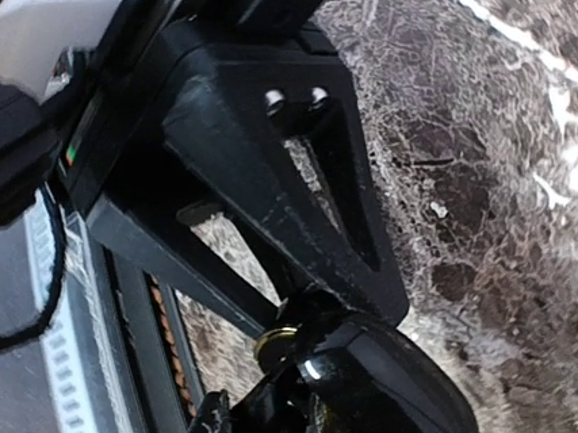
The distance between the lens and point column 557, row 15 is 0.167 m.
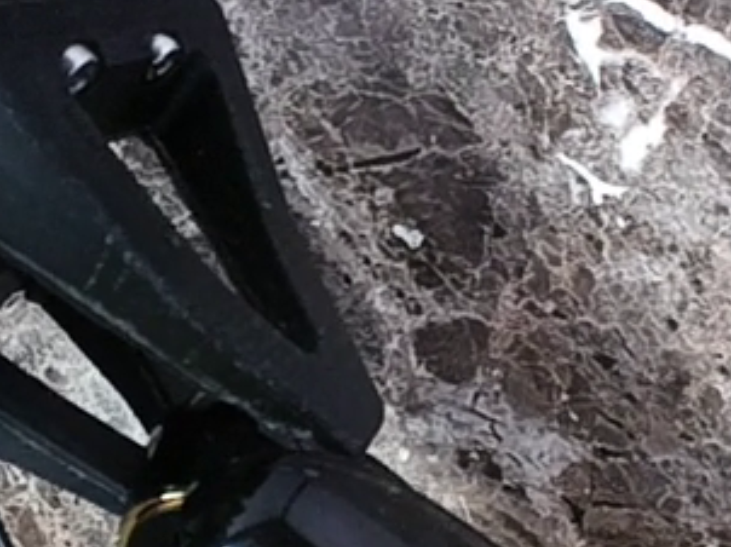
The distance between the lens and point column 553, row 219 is 0.191 m.
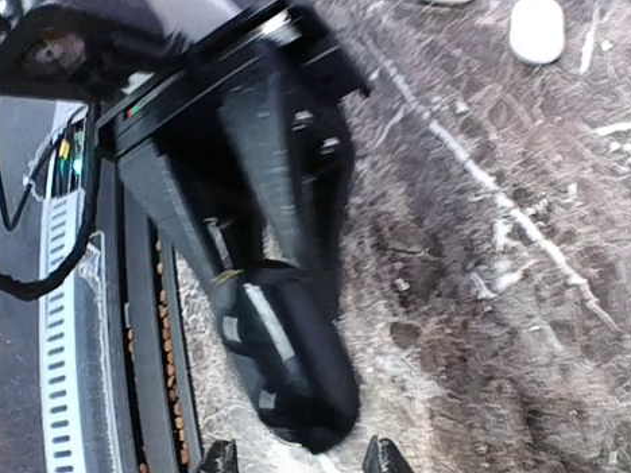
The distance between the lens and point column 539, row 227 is 0.250 m.
